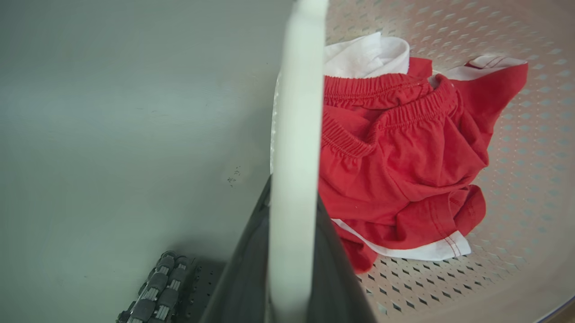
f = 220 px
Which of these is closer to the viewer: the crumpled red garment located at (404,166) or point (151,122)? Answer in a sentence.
The crumpled red garment located at (404,166) is closest.
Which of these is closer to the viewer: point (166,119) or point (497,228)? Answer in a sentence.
Point (497,228) is closest.
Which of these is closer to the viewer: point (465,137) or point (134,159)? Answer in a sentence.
Point (465,137) is closest.
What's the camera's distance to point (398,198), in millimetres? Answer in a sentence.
It's roughly 172 millimetres from the lens.
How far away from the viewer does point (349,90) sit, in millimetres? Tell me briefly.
Around 157 millimetres.
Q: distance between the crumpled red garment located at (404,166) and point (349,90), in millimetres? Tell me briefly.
Roughly 72 millimetres in a straight line.
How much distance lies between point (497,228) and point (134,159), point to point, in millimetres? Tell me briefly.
Around 466 millimetres, point to point.
